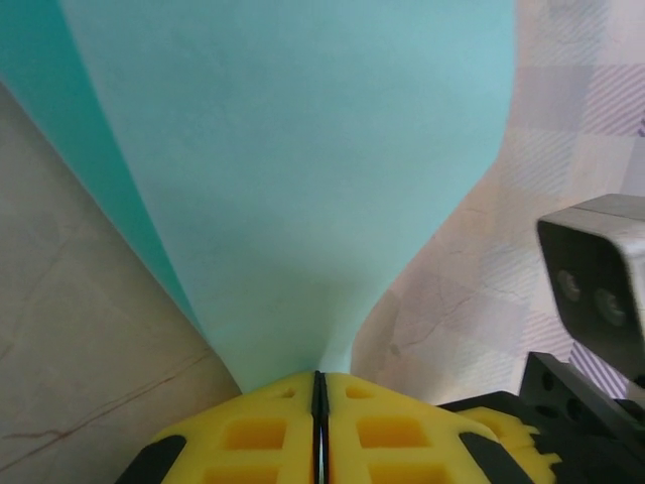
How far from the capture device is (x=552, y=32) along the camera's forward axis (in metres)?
0.168

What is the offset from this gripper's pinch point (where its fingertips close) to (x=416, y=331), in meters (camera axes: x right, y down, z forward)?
(0.036, -0.003, 0.052)

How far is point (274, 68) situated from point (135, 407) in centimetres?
6.2

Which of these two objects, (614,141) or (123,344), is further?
(614,141)

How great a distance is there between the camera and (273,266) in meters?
0.074

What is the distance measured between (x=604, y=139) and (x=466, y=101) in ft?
0.922

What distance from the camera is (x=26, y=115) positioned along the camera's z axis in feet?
0.154

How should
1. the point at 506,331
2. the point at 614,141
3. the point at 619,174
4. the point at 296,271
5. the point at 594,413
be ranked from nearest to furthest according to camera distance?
the point at 296,271 → the point at 594,413 → the point at 506,331 → the point at 614,141 → the point at 619,174

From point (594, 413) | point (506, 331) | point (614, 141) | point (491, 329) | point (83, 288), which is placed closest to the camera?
point (83, 288)

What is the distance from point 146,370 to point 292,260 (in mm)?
32

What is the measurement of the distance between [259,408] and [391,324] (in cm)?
6.7

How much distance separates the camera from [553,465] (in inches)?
3.95

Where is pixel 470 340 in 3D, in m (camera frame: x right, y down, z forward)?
(0.075, 0.047, 0.193)

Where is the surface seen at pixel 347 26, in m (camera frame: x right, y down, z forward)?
(0.005, -0.038, 0.069)

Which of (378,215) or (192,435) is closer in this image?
(192,435)

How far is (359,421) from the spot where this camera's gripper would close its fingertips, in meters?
0.025

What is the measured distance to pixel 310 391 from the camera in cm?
7.8

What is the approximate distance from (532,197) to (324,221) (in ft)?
0.566

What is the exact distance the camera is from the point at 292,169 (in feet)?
0.230

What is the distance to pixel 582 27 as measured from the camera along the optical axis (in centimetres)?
19.6

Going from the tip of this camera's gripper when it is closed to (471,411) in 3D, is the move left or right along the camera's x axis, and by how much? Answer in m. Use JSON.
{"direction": "right", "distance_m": 0.049}

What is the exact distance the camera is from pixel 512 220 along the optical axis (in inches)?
7.62

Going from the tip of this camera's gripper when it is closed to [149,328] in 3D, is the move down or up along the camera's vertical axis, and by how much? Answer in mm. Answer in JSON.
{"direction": "up", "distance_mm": 21}

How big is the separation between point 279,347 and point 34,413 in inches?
1.65

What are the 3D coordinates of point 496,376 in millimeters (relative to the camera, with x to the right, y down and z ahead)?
(115, 86, 252)

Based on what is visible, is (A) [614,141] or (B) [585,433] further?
(A) [614,141]

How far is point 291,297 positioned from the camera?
0.079m
